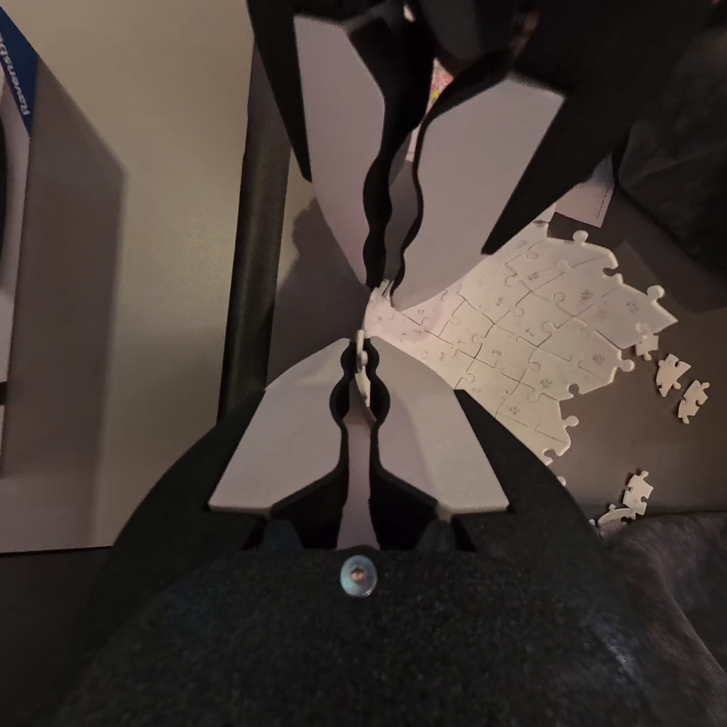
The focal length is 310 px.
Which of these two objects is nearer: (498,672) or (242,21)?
(498,672)

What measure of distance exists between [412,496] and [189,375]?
5.52 inches

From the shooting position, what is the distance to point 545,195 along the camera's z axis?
74 mm

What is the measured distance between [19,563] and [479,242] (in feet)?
0.783

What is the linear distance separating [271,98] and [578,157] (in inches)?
6.68

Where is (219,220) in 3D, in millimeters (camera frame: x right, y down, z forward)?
(-76, -75, 161)

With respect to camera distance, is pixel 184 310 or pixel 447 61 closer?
pixel 447 61

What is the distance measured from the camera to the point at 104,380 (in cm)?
14.9

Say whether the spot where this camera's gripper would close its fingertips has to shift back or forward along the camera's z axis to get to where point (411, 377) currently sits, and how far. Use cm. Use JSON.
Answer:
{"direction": "back", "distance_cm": 4.2}

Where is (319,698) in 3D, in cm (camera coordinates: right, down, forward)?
(-0.6, 4.2, 3.8)

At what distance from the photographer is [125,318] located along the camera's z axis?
5.91 inches

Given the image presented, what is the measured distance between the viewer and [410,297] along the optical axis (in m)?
0.126

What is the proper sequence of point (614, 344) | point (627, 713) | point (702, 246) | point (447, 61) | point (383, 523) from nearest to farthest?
point (627, 713) < point (447, 61) < point (614, 344) < point (383, 523) < point (702, 246)

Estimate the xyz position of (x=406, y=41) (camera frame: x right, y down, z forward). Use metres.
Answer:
(0.011, -0.086, 0.082)

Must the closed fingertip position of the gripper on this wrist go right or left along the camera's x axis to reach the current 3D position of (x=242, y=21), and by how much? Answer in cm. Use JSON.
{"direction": "left", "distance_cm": 6.2}

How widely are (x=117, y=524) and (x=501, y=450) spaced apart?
18.5cm

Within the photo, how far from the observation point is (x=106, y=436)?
150mm

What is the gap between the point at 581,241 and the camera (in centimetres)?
13.9

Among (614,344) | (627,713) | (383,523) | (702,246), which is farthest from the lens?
(702,246)

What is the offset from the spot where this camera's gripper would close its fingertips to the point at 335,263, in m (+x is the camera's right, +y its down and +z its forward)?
(-0.015, -0.049, 0.036)

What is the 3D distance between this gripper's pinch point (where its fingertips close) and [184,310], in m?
0.094

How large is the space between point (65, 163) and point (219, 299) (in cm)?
8.7

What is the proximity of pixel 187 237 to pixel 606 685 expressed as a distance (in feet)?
0.653

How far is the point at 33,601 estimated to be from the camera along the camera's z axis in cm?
14.4

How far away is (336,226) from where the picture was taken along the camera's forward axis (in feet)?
0.376

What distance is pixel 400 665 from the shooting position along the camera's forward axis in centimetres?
4.0

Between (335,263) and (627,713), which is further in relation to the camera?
(335,263)
